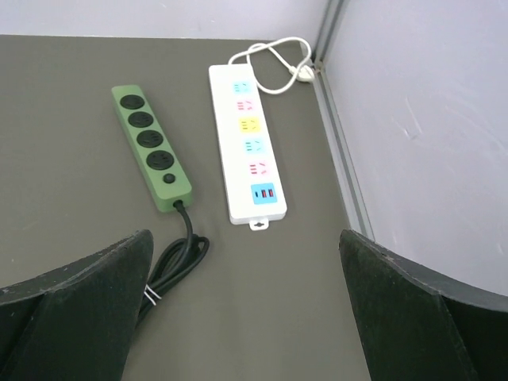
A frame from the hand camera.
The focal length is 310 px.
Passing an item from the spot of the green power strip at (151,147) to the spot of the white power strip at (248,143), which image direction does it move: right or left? right
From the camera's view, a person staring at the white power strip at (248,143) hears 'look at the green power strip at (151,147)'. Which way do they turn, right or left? left
